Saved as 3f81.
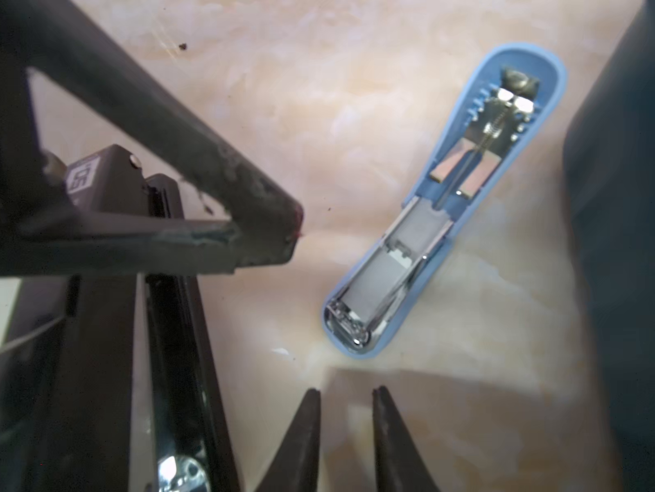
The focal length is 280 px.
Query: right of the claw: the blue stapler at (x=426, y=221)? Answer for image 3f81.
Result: Yes
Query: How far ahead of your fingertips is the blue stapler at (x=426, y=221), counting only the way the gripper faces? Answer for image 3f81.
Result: 0.034 metres
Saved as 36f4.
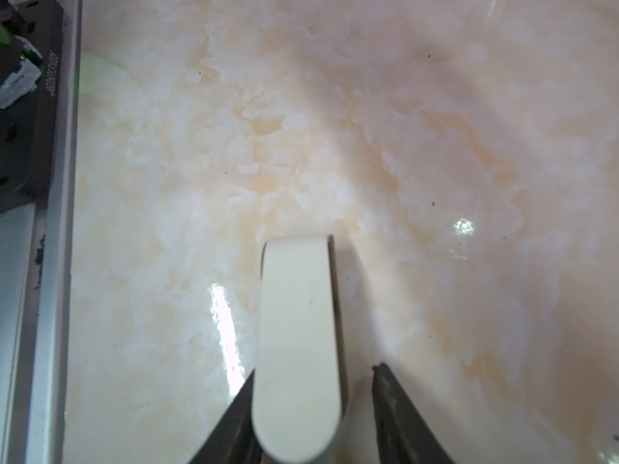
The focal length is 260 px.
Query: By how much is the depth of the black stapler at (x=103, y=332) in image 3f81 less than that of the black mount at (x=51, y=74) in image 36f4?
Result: 0.107 metres
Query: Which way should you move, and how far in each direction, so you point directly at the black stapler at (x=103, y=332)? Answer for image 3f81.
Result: Left 0.067 metres, then up 0.033 metres
